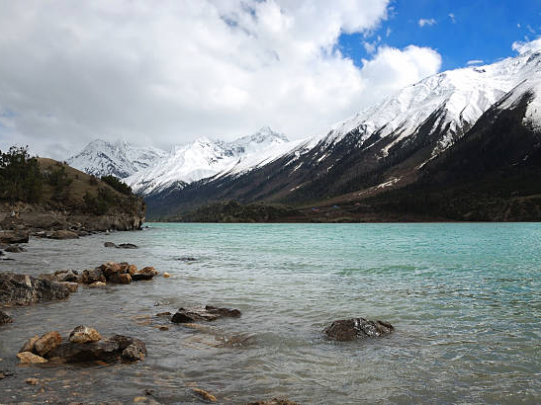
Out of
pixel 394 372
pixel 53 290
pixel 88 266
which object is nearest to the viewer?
pixel 394 372

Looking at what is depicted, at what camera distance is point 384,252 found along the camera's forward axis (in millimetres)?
47550

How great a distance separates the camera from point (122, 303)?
1889 centimetres

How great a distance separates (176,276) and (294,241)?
147 ft

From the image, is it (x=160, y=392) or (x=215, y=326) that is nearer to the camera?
(x=160, y=392)

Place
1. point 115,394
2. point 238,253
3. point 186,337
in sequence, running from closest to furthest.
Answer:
1. point 115,394
2. point 186,337
3. point 238,253

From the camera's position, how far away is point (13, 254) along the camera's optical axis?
4270 cm

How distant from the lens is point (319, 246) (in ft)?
193

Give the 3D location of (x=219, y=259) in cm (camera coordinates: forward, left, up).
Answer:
(4246, 575, -641)

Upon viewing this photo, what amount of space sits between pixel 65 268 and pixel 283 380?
28180mm

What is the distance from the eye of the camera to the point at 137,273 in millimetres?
27633

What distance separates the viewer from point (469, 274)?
2847 centimetres

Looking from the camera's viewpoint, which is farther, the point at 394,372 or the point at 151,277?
the point at 151,277

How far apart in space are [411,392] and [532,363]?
4540mm

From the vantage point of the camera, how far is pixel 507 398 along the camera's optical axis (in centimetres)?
873

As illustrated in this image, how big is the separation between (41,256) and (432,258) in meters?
42.3

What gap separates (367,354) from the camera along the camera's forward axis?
1185cm

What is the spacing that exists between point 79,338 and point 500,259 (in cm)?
3981

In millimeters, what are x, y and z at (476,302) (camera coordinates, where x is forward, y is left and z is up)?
(18636, -10177, -4984)

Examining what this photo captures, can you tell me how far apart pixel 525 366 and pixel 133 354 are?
11.1 m

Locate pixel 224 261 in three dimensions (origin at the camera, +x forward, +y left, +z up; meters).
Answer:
(40.32, 4.94, -6.30)

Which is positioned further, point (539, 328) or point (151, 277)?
point (151, 277)

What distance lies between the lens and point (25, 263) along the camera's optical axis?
34672 mm
